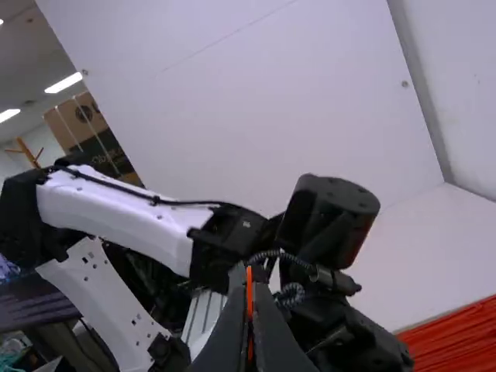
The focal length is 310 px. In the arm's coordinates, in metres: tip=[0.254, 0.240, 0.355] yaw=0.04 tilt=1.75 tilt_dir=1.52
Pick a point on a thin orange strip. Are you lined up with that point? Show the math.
Thin orange strip: at (249, 291)
Where the gripper would land if lowered straight down: below the picture
Gap right in the picture ≈ 0.003 m
Gap up in the picture ≈ -0.007 m, ignoring height (the point only appears above the landing spot because of the viewpoint)
Picture right, in the arm's axes = (cos(yaw), sin(yaw)) = (cos(0.04), sin(0.04)) = (0.999, 0.040)
Picture up, in the arm's axes = (-sin(yaw), cos(yaw)) = (-0.040, 0.999)
Move = gap right × picture right + gap up × picture up = 0.003 × (0.999, 0.040) + (-0.007) × (-0.040, 0.999) = (0.003, -0.007) m
Goal = tip + move = (0.254, 0.240) + (0.003, -0.007) = (0.257, 0.233) m
Length of the move = √(0.003² + (-0.007)²) = 0.008 m
Lined up (within 0.02 m)? 0.008 < 0.02, so yes
